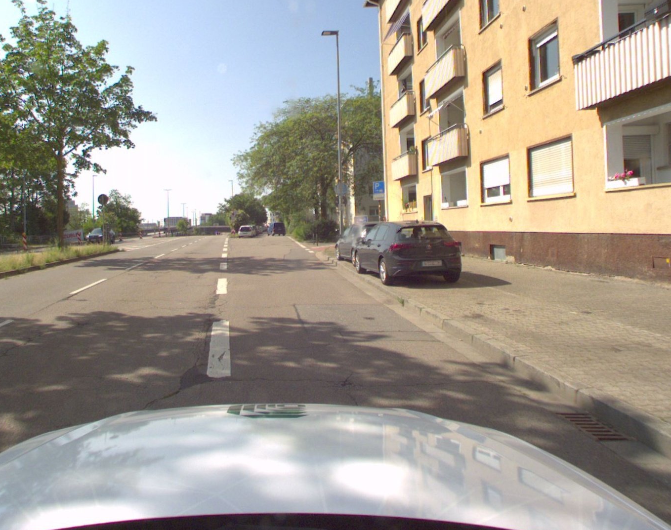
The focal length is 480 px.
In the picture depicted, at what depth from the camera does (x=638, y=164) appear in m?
11.6

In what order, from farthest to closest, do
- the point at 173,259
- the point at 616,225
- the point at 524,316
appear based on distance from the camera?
the point at 173,259 → the point at 616,225 → the point at 524,316

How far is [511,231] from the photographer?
49.1 feet

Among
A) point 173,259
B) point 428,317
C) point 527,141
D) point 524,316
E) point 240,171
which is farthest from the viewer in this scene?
point 240,171

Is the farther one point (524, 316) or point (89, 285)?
point (89, 285)

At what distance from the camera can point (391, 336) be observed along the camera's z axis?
6.86 m

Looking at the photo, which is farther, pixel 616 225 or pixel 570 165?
pixel 570 165

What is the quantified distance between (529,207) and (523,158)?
134 cm

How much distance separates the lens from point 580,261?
11984mm

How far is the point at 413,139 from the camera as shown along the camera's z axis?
26.0 metres

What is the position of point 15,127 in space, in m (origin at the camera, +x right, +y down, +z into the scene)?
(-13.00, -5.45, 17.28)

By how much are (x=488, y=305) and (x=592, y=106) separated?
219 inches

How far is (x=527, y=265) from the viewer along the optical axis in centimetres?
1378

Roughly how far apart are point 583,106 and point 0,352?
1172 cm

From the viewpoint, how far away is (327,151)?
35147 millimetres

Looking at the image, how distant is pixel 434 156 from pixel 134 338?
15.6 metres

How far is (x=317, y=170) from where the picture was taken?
137 ft

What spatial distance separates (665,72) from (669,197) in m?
2.13

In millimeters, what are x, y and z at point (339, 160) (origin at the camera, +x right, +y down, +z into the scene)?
(96, -8232, 38199)

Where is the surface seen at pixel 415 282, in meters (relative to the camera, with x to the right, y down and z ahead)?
(1.72, 0.37, 11.49)

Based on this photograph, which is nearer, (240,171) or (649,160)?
(649,160)

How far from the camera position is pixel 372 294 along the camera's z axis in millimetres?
10894

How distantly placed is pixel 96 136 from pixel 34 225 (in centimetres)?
4222
